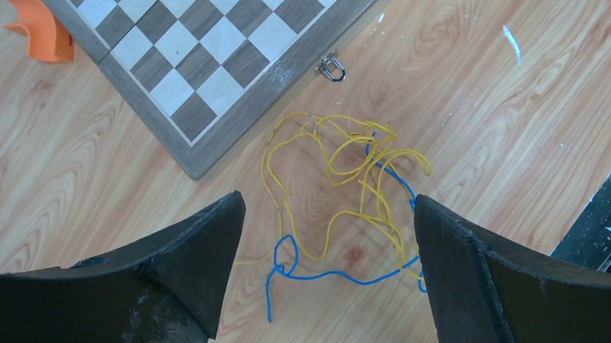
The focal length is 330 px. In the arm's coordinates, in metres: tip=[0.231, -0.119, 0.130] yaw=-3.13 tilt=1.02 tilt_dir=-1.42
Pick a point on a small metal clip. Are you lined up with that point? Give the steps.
Small metal clip: at (329, 60)
Spot straight below the gripper: (359, 202)
Error right in the picture: about -0.023 m
Error up in the picture: about 0.114 m
Picture right, in the arm's axes = (cos(yaw), sin(yaw)) = (cos(-3.13), sin(-3.13)) = (-1.000, -0.012)
Picture up, in the arm's axes = (-sin(yaw), cos(yaw)) = (0.012, -1.000)
Move = error right * picture right + error up * picture up = -0.023 * (-1.000, -0.012) + 0.114 * (0.012, -1.000) = (0.024, -0.114) m
New position = tip + move = (0.231, -0.119) + (0.024, -0.114) = (0.255, -0.233) m
Distance to move = sqrt(0.024^2 + (-0.114)^2) = 0.116 m
Lined up (within 0.02 m)? 0.116 >= 0.02, so no
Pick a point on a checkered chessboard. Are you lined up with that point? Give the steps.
Checkered chessboard: at (194, 31)
Spot straight below the gripper: (359, 202)
Error right in the picture: about -0.136 m
Error up in the picture: about 0.141 m
Picture right, in the arm's axes = (cos(yaw), sin(yaw)) = (cos(-3.13), sin(-3.13)) = (-1.000, -0.012)
Picture up, in the arm's axes = (-sin(yaw), cos(yaw)) = (0.012, -1.000)
Move = error right * picture right + error up * picture up = -0.136 * (-1.000, -0.012) + 0.141 * (0.012, -1.000) = (0.138, -0.139) m
New position = tip + move = (0.231, -0.119) + (0.138, -0.139) = (0.369, -0.258) m
Distance to move = sqrt(0.138^2 + (-0.139)^2) = 0.196 m
Lined up (within 0.02 m)? 0.196 >= 0.02, so no
